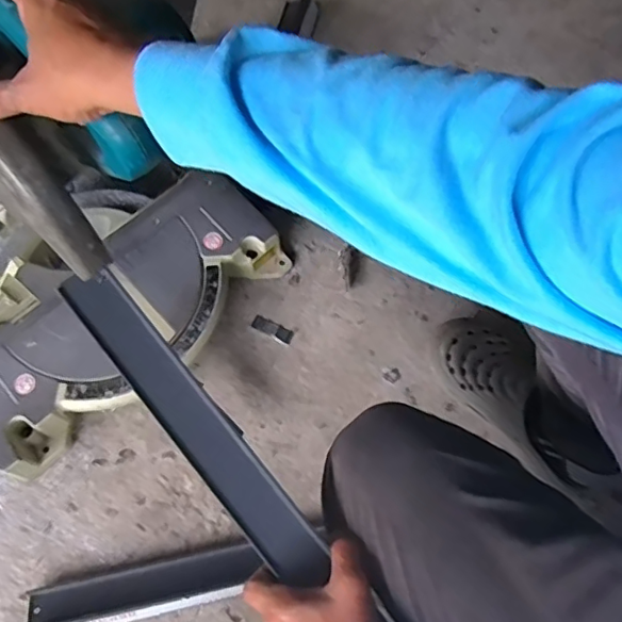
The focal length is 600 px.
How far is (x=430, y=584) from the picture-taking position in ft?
1.588

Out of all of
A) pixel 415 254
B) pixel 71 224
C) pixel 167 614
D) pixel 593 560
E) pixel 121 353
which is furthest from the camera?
pixel 167 614

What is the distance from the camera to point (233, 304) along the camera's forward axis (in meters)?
0.875

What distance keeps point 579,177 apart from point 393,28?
3.294 ft

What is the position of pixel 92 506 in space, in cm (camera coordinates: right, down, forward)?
(-28.0, 25.0, 77.5)

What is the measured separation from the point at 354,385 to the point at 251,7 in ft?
2.381

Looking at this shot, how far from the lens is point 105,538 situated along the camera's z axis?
0.761 meters

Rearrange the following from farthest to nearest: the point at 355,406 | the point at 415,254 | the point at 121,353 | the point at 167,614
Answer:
the point at 355,406 > the point at 167,614 > the point at 121,353 > the point at 415,254

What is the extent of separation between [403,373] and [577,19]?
2.548 ft

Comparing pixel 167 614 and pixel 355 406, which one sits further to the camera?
pixel 355 406

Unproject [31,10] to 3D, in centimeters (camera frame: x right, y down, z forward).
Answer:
(-18.3, -19.7, 39.6)

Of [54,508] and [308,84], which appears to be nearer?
[308,84]

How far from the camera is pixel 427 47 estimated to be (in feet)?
3.547

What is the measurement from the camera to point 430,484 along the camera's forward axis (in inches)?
19.90

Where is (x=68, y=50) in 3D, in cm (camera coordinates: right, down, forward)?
(-15.0, -16.1, 37.3)

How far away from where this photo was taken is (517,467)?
21.45 inches

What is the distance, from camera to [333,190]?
29.6 centimetres

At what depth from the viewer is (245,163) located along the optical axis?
12.64 inches

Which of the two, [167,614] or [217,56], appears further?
[167,614]

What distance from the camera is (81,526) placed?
2.509 feet

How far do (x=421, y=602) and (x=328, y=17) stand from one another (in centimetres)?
98.3

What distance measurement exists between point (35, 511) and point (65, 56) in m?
0.609

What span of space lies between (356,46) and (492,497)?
0.893 m
